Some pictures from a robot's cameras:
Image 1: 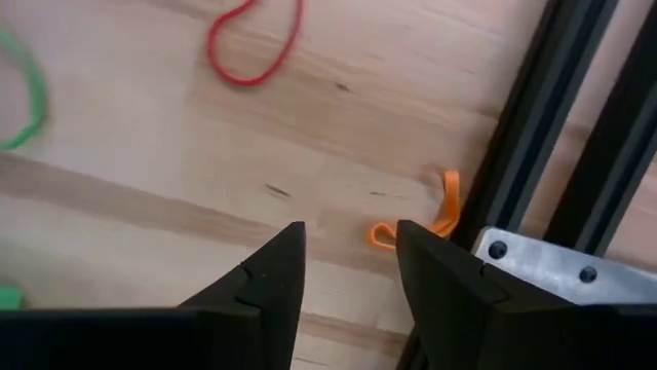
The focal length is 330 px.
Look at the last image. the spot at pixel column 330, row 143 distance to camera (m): 0.169
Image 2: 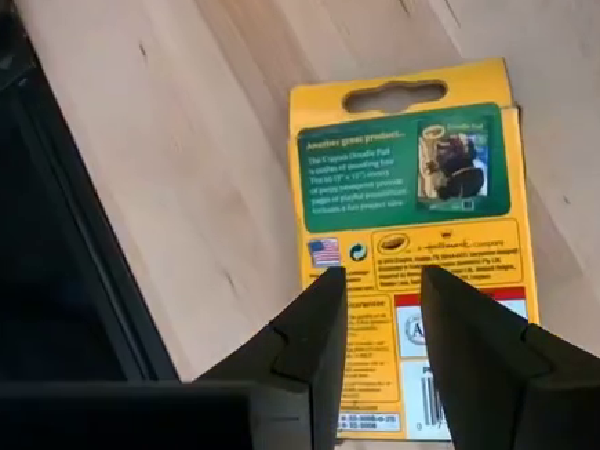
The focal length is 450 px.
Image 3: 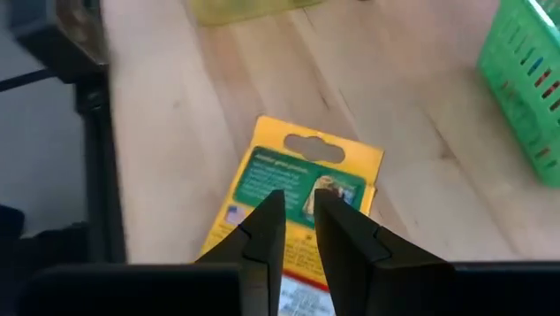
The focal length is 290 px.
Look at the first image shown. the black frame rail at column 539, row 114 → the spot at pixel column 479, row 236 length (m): 0.063
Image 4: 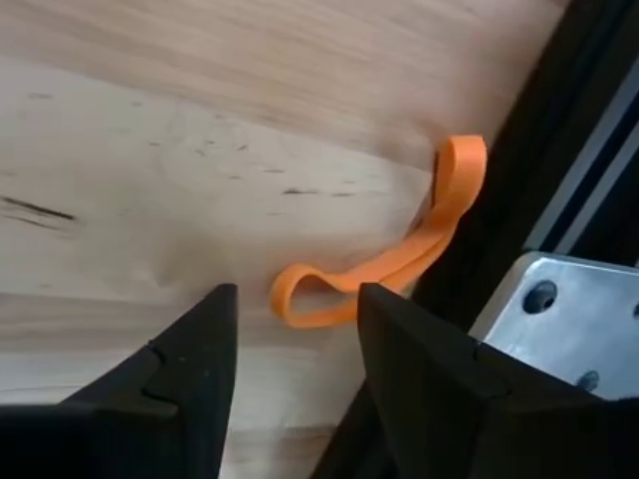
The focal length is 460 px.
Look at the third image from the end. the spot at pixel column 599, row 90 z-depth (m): 0.126
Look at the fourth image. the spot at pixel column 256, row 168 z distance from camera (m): 0.096
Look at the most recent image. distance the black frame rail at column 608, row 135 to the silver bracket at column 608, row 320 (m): 0.060
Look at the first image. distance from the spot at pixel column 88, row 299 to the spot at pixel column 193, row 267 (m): 0.057
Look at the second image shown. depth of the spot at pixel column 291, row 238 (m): 0.160
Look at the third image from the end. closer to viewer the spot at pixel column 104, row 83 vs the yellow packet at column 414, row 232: yellow packet at column 414, row 232
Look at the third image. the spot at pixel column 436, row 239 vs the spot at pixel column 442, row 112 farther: spot at pixel column 442, row 112
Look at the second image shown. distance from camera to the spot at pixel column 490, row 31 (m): 0.136
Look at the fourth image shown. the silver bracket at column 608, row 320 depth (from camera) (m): 0.141
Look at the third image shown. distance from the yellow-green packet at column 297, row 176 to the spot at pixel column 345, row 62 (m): 0.091
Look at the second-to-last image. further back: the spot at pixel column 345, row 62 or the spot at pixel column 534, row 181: spot at pixel column 345, row 62
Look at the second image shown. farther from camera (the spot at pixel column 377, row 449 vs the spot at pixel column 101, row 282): spot at pixel column 101, row 282
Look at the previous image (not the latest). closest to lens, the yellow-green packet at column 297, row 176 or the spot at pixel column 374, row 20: yellow-green packet at column 297, row 176
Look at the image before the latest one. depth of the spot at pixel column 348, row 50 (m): 0.199
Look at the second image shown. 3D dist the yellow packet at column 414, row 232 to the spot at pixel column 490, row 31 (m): 0.069
